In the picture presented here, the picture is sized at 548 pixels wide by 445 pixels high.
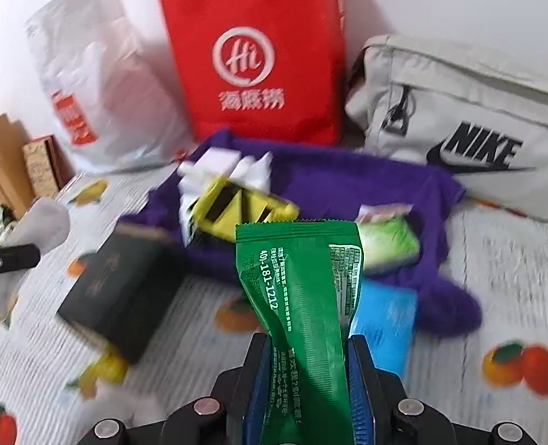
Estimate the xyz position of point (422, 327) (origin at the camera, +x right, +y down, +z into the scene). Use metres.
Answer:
(0.125, 0.087, 0.250)

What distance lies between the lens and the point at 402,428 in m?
0.064

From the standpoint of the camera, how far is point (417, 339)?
251mm

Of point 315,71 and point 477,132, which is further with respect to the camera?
point 315,71

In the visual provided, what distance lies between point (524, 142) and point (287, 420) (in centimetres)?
38.6

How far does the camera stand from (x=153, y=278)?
0.949ft

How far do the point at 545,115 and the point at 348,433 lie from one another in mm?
408

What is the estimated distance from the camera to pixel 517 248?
12.01 inches

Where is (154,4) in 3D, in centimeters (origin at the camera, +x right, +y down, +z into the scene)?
(-22.3, -39.8, 47.6)

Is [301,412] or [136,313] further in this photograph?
[136,313]

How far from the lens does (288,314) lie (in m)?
0.120

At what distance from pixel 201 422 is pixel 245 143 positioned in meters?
0.428

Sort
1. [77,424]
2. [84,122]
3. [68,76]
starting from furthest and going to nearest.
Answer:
[84,122], [68,76], [77,424]

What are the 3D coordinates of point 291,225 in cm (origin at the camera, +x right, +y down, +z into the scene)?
(0.8, 0.2, 14.3)

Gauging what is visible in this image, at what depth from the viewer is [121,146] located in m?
0.478

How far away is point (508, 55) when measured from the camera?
1.215ft

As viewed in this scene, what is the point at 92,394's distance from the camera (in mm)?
253

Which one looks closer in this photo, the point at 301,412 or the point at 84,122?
the point at 301,412

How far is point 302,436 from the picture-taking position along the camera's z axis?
95 mm

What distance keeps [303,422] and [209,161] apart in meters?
0.380

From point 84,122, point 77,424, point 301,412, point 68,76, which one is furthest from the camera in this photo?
point 84,122

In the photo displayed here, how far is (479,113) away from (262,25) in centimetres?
28.1

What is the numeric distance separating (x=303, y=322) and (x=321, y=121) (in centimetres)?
37.3
